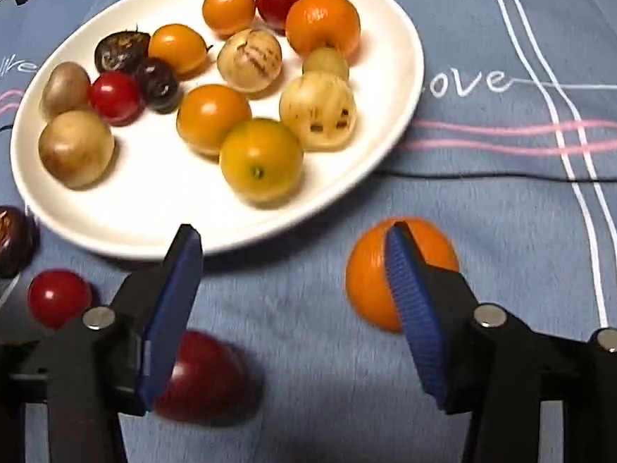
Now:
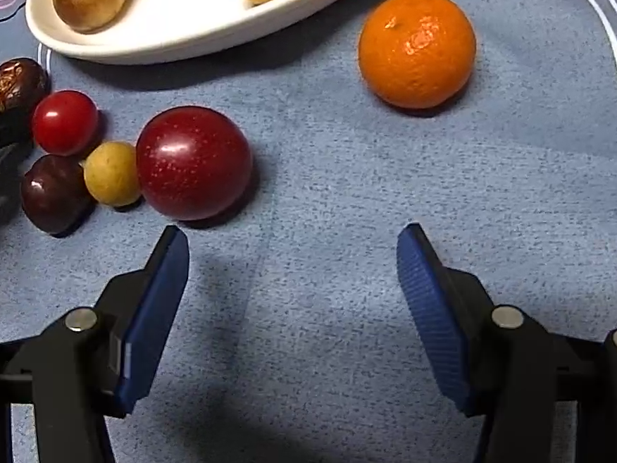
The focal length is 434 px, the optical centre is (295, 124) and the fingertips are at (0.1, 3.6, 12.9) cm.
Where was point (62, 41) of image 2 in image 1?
[50, 213]
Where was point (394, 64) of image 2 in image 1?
[378, 299]
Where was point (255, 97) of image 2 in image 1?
[244, 303]
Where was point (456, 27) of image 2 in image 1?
[441, 258]
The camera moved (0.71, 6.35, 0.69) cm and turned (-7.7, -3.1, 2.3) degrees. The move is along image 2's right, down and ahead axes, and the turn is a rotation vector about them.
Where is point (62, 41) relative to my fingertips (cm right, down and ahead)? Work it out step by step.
In image 1: (50, 213)
Lens distortion: too large to triangulate
Estimated depth: about 19.9 cm
Right of the camera: about -12.1 cm
Down from the camera: about -4.3 cm
Offset = (right, down, depth) - fingertips = (-12.1, -4.3, 19.9) - (0.1, 3.6, 12.9) = (-12.2, -7.9, 7.0) cm
Between the fingers? no
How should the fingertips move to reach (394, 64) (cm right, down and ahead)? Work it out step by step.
In image 1: (378, 299)
Lens distortion: too large to triangulate
Estimated depth: about 14.4 cm
Right of the camera = (x - centre x) * depth / focal length = (394 - 295) * 14.4 / 434 = 3.3 cm
Down from the camera = (y - centre y) * depth / focal length = (64 - 124) * 14.4 / 434 = -2.0 cm
Offset = (right, down, depth) - fingertips = (3.3, -2.0, 14.4) - (0.1, 3.6, 12.9) = (3.2, -5.6, 1.5) cm
Between the fingers? no
